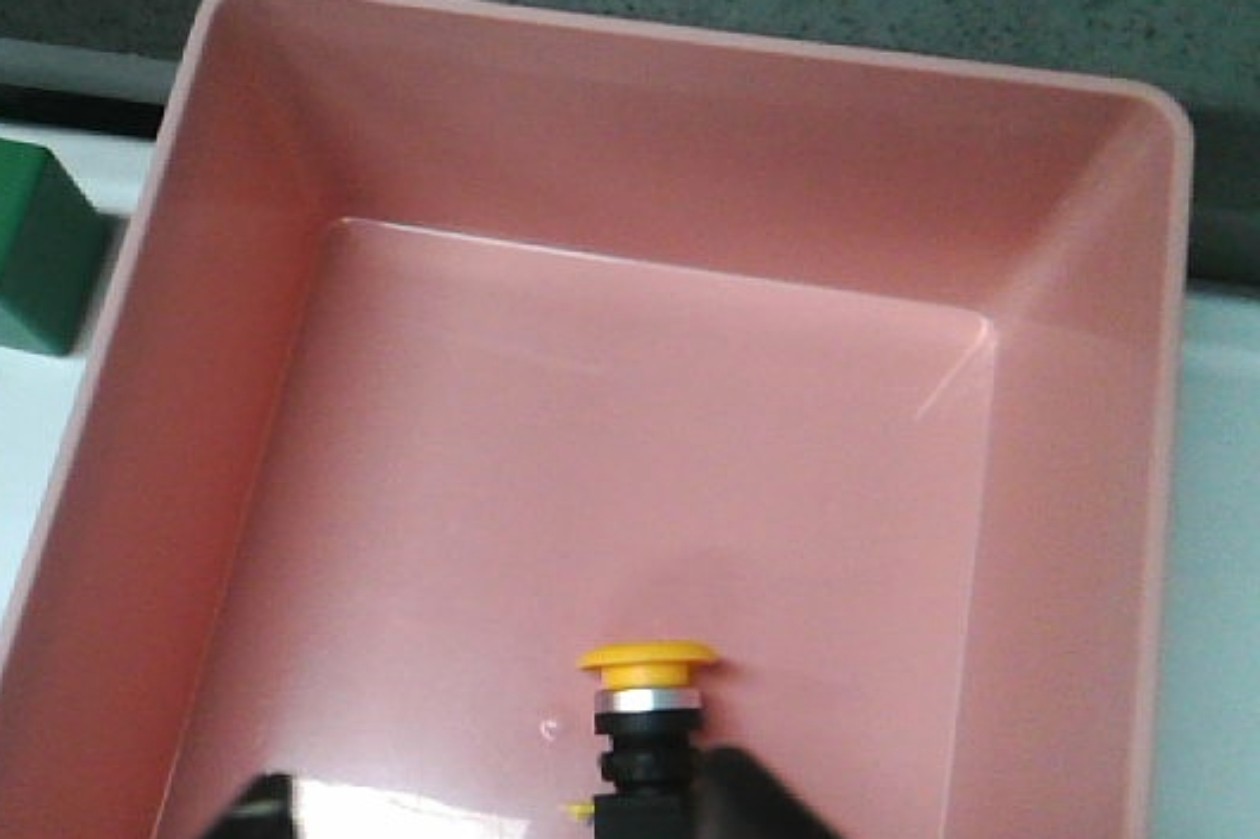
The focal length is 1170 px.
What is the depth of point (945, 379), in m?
0.360
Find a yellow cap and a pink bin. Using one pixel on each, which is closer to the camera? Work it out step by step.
Yellow cap: pixel (628, 664), depth ~ 30.9 cm
Pink bin: pixel (533, 338), depth ~ 37.1 cm
Depths: 30.9 < 37.1
Closer: yellow cap
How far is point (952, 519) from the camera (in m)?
0.348
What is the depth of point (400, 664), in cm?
34.5
